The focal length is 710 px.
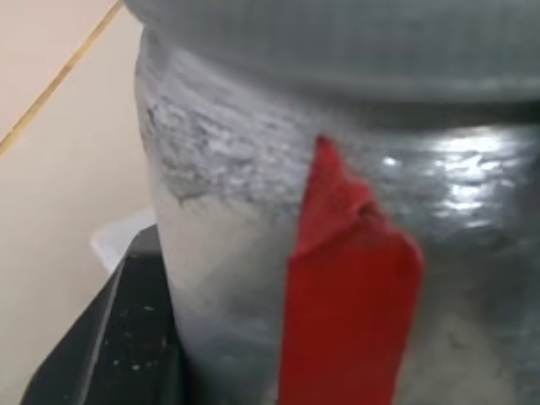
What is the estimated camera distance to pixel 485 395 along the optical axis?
59 millimetres

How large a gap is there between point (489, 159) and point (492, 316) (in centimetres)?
1.2

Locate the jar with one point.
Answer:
[380,313]

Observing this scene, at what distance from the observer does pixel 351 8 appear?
0.163ft

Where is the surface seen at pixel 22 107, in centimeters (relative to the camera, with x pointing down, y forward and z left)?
(-5.2, 38.9, 13.7)

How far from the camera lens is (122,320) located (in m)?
0.068

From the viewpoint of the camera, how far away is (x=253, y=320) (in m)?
0.058

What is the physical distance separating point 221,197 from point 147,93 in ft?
0.036

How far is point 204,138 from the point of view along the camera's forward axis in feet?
0.182

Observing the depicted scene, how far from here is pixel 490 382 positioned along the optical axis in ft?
0.190

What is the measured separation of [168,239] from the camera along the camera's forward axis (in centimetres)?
6.1

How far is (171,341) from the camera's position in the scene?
0.218ft

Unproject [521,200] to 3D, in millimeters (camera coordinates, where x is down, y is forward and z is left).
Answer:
(0, 52, -19)

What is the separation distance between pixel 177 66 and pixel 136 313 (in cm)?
2.6

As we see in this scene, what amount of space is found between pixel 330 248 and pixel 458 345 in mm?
13
